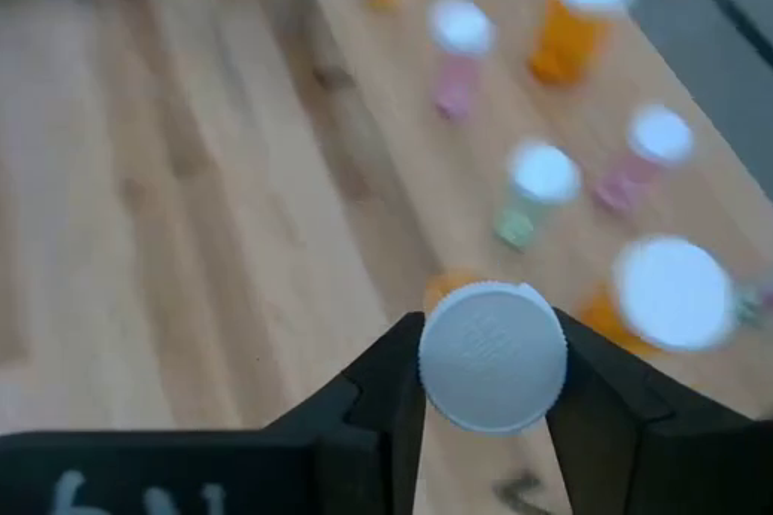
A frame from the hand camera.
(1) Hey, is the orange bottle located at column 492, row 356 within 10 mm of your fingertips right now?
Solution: No
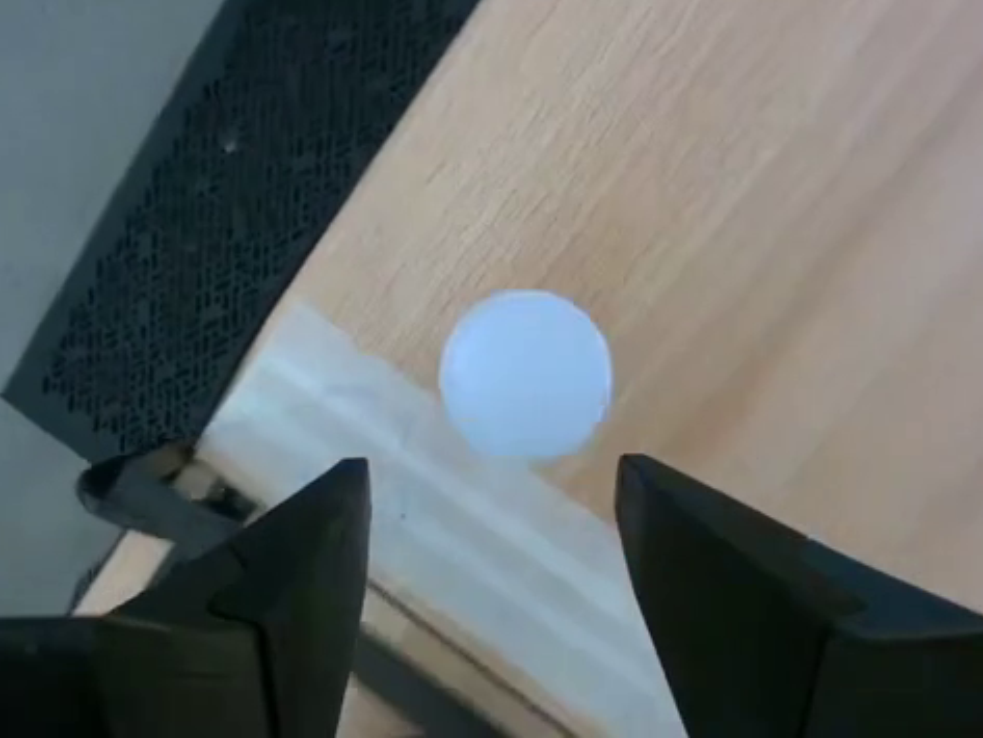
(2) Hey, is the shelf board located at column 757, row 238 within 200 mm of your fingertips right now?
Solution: Yes
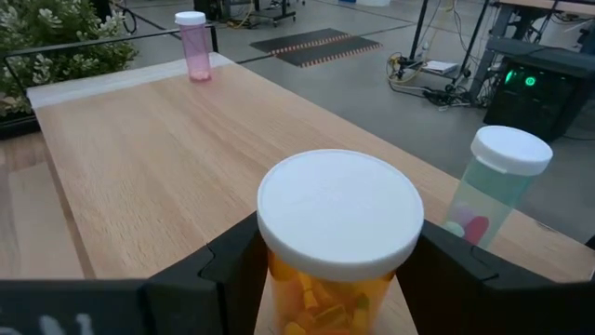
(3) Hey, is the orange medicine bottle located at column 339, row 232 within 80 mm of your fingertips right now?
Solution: Yes
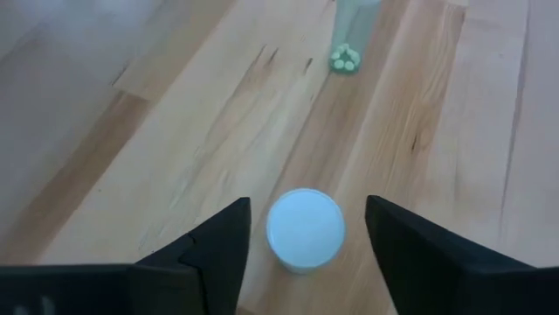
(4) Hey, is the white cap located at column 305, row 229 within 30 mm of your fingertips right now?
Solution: Yes
